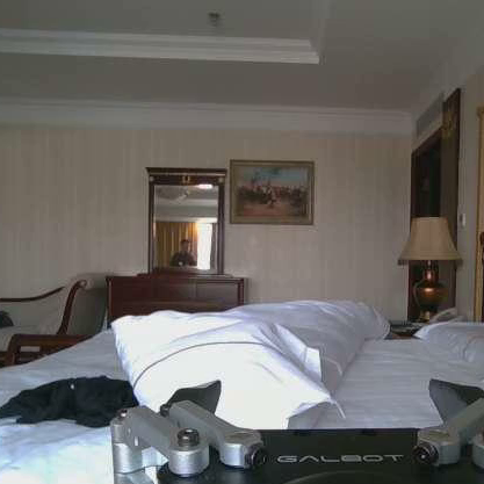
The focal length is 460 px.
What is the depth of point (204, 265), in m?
4.252
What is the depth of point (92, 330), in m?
3.969
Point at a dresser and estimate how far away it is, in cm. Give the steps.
Pixel: (141, 295)
Opposite edges: (108, 299), (244, 288)
Size in pixels = sqrt((244 - 108)^2 + (299 - 288)^2) = 136 px
Real size: about 113.4 cm
Depth = focal length * real size / size in pixels = 460 * 113.4 / 136 = 383.6 cm
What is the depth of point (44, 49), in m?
3.203
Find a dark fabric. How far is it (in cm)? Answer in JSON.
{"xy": [88, 401], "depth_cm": 95.0}
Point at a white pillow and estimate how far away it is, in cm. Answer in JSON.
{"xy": [172, 351], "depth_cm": 92.4}
